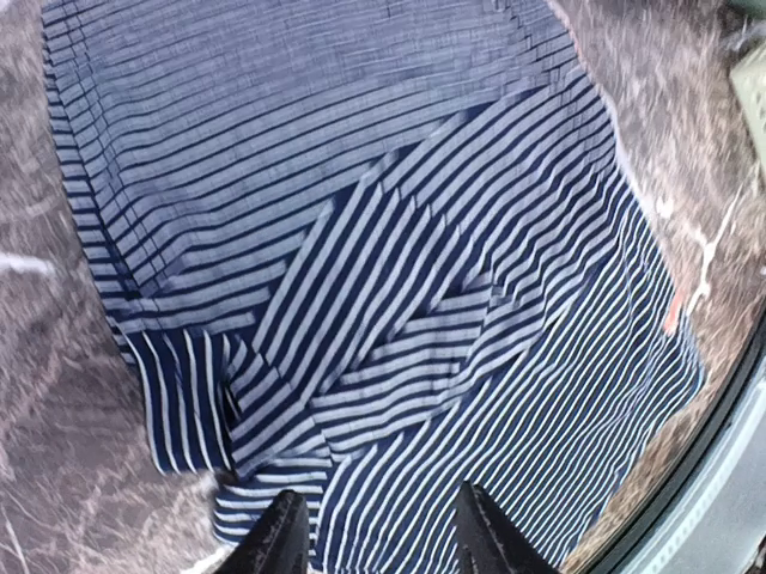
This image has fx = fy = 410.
In the end effector's own frame, reaching the cloth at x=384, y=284 takes a move of 0 in right, 1 in up and 3 in forward.
